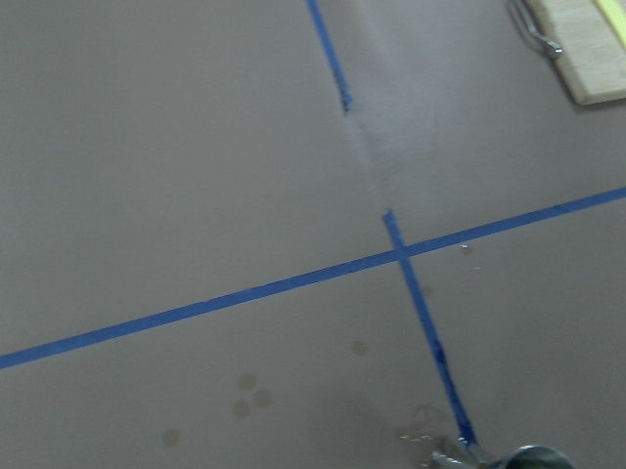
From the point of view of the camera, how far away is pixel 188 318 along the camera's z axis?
1.187ft

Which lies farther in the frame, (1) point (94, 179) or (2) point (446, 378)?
(1) point (94, 179)

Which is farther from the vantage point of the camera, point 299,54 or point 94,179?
point 299,54

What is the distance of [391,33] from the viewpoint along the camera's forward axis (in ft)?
1.561

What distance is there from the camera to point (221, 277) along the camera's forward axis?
0.375 metres

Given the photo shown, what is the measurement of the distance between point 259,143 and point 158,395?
23.0 centimetres

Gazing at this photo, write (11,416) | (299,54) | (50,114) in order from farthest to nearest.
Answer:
(299,54) → (50,114) → (11,416)

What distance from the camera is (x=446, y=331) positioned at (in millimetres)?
372

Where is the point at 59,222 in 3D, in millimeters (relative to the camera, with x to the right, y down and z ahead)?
(-214, -12, 382)

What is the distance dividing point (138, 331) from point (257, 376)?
0.100 meters

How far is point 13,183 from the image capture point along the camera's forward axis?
0.391 meters

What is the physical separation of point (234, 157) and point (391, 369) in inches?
9.00

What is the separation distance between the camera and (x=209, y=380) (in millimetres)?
346

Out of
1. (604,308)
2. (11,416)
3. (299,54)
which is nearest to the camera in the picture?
(11,416)

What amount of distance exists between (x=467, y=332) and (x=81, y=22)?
1.542 feet

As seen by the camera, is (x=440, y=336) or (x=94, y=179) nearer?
(x=440, y=336)

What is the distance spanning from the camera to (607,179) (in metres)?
0.433

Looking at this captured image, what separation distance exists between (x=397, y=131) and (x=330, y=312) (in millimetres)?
187

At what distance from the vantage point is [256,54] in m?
0.455

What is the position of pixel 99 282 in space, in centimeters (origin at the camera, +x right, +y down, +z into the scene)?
(-17.3, 3.7, 36.7)

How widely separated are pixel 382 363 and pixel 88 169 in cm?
30.2

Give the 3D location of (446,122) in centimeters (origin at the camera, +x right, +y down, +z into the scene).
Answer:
(12.9, -11.2, 44.3)

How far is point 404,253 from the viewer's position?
393mm
